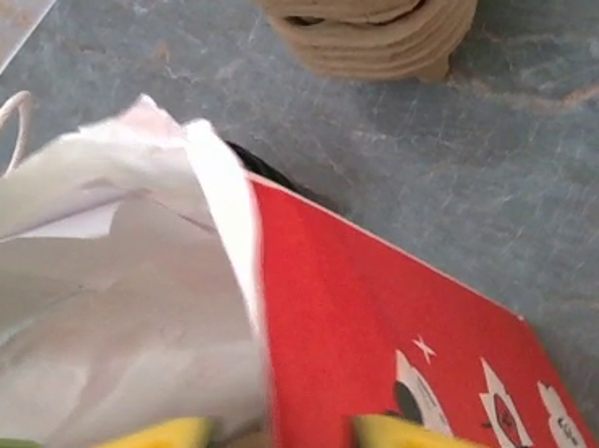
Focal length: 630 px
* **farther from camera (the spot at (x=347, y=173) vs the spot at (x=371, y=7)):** spot at (x=347, y=173)
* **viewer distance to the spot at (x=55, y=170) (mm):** 112
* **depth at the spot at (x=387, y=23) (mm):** 295
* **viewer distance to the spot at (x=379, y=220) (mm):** 369
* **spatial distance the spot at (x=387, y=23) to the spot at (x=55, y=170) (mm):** 219
